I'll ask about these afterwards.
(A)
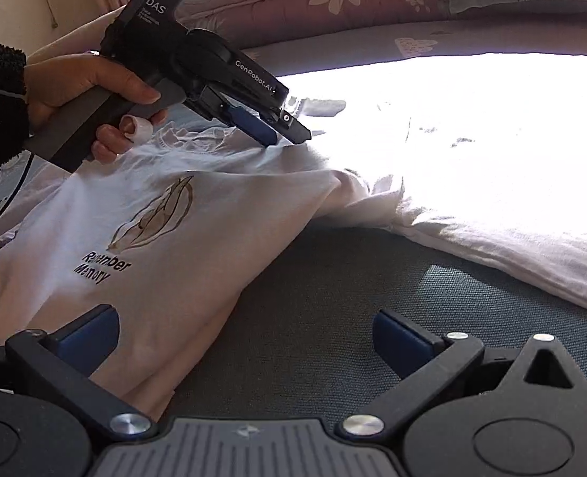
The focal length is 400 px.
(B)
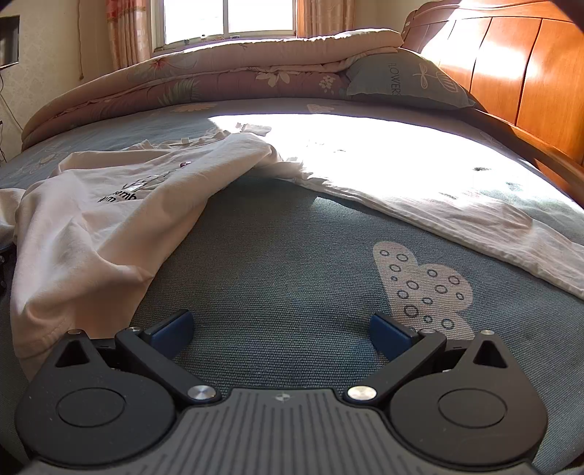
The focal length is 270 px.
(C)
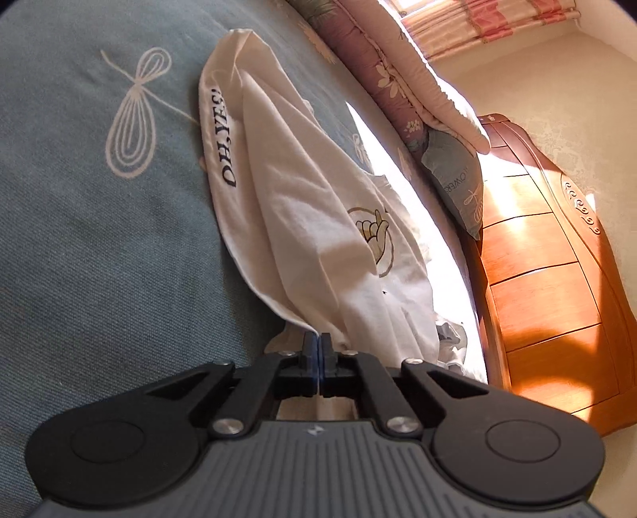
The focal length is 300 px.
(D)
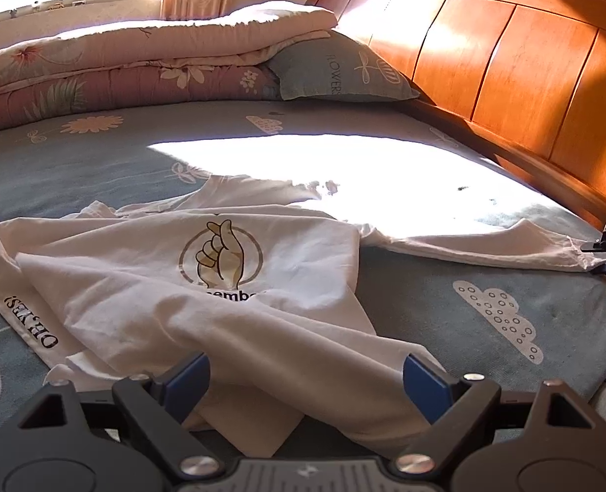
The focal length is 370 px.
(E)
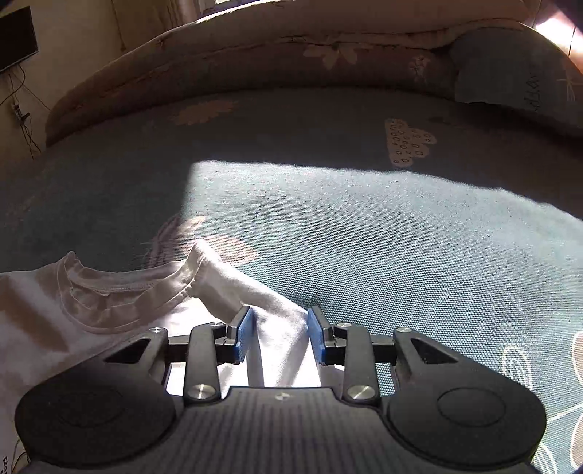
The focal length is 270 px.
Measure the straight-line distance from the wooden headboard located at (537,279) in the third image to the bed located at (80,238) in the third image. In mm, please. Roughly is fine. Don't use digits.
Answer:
one thousand one hundred fifty millimetres
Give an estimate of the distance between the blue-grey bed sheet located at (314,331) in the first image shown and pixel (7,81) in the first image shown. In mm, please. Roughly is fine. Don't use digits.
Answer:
two hundred forty-six millimetres
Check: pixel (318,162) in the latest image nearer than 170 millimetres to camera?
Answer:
no
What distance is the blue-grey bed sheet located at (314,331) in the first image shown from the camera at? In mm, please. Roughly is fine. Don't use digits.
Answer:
one hundred ninety-six millimetres
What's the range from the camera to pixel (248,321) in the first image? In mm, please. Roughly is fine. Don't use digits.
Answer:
two hundred ten millimetres
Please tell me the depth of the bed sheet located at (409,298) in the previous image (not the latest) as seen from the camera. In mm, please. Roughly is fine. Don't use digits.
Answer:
three hundred fifty-nine millimetres
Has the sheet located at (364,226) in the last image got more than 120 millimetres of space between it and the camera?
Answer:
yes
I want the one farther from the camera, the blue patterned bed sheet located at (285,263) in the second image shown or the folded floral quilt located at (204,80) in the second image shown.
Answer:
the folded floral quilt
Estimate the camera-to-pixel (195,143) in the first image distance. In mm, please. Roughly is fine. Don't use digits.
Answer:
four hundred nineteen millimetres
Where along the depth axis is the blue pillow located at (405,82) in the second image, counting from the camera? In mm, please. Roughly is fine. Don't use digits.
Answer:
six hundred sixty-three millimetres
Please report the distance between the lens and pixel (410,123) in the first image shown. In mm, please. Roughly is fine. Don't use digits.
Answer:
three hundred forty-eight millimetres
